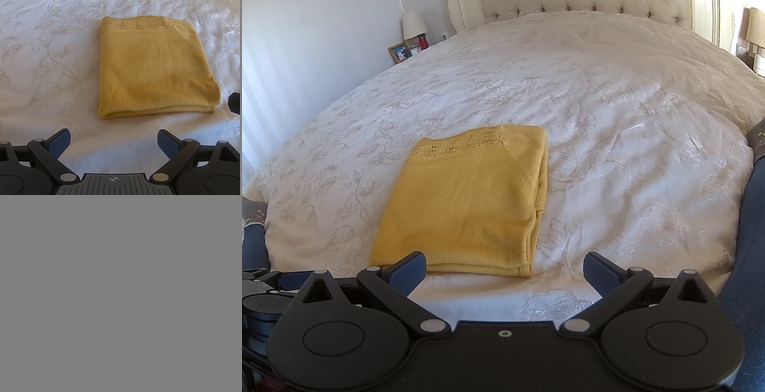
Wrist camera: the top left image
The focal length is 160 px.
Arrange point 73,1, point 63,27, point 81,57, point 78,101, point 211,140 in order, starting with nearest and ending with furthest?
1. point 211,140
2. point 78,101
3. point 81,57
4. point 63,27
5. point 73,1

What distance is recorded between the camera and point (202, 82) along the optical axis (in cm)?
22.6

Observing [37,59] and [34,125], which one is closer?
[34,125]

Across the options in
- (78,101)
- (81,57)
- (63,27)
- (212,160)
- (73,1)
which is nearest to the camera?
(212,160)

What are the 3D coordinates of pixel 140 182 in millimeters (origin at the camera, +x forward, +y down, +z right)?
(59, 36, 9)

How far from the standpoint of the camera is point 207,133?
186 mm

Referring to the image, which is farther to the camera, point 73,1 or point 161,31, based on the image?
point 73,1

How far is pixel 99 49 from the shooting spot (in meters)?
0.294

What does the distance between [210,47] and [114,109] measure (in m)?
0.279

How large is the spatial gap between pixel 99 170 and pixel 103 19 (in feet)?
0.960

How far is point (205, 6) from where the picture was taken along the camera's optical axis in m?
0.463

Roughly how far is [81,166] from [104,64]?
0.154 m

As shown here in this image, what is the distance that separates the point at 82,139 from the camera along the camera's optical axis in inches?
7.80

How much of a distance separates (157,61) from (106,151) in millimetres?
160

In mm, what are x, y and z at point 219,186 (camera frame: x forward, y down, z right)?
(49, 38, 43)

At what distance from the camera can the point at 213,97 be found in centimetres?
21.3

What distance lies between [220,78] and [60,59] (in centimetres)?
31.3

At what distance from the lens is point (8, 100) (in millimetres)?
227

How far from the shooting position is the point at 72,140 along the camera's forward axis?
0.646 ft

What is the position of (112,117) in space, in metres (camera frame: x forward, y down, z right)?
(0.213, 0.027, -0.010)

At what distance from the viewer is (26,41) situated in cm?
32.2

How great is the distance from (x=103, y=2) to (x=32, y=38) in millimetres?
253

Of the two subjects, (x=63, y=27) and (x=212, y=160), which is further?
(x=63, y=27)
